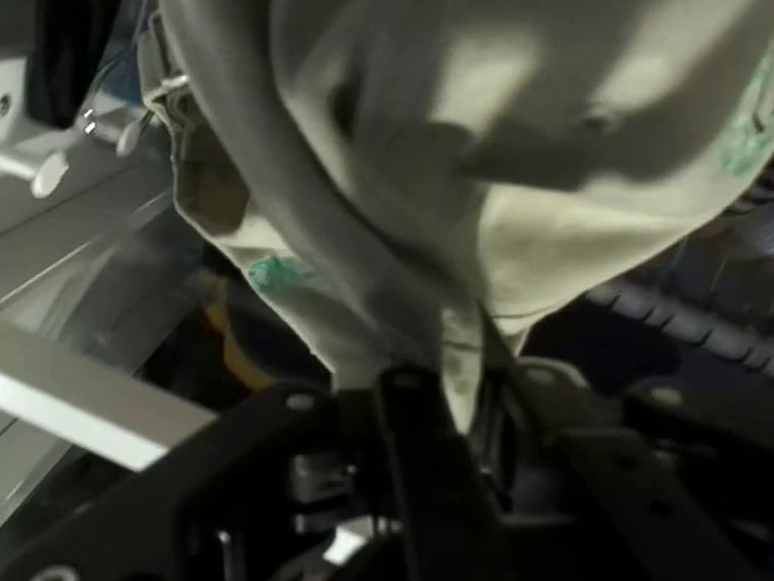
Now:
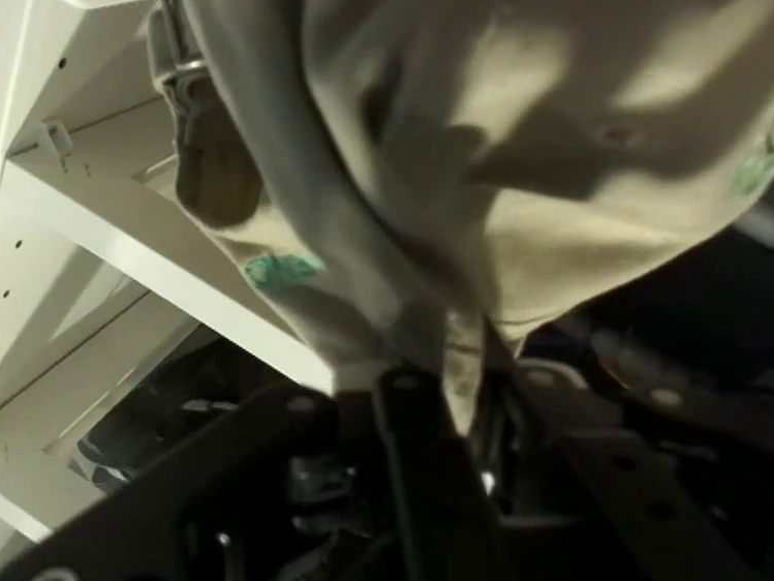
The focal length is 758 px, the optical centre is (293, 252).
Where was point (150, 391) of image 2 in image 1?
[41, 502]
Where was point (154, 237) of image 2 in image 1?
[5, 362]
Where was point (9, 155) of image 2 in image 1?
out of view
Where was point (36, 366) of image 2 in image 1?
out of view
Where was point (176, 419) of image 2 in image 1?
hidden
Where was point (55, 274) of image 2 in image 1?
out of view
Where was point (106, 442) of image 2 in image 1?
[0, 560]
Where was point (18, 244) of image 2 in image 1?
out of view
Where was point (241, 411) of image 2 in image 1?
on the gripper
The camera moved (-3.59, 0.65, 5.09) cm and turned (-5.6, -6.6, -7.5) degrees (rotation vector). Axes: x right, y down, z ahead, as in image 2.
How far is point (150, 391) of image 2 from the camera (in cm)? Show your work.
In image 1: (41, 502)
Lens distortion: small
Without the rotation = (41, 502) rotated by (5.6, 6.6, 7.5) degrees = (116, 389)
Parallax in x = 116 - 150 = -34 px
Pixels from centre = 116 - 293 = -177 px
Depth = (focal length × move right - pixels from centre × move ahead) / parallax = (758 × (-3.59) - (-177) × 5.09) / (-34) = (-2721.22 - (-900.93)) / (-34) = -1820.29 / (-34) = 53.5 cm
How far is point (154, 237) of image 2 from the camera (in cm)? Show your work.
In image 1: (5, 362)
Lens distortion: small
Without the rotation = (5, 362) rotated by (5.6, 6.6, 7.5) degrees = (96, 254)
Parallax in x = 96 - 154 = -58 px
Pixels from centre = 96 - 293 = -197 px
Depth = (focal length × move right - pixels from centre × move ahead) / parallax = (758 × (-3.59) - (-197) × 5.09) / (-58) = (-2721.22 - (-1002.73)) / (-58) = -1718.49 / (-58) = 29.6 cm
